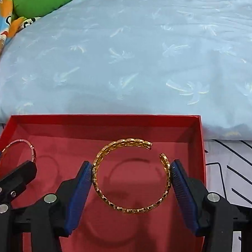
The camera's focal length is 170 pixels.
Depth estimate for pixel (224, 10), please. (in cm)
31.4 centimeters
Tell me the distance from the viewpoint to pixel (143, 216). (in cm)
14.8 centimeters
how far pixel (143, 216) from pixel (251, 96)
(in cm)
17.7 centimeters
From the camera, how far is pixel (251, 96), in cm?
15.9 centimeters
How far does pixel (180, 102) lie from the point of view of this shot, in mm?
178 millimeters
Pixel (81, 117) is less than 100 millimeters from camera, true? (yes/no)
no
